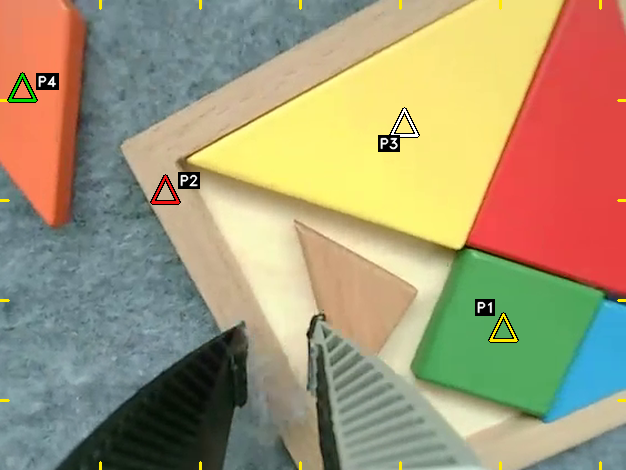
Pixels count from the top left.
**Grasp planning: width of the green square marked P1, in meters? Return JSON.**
{"answer_m": 0.04}

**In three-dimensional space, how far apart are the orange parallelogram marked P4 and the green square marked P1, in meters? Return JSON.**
{"answer_m": 0.13}

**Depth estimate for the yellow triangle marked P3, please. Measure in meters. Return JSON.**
{"answer_m": 0.11}

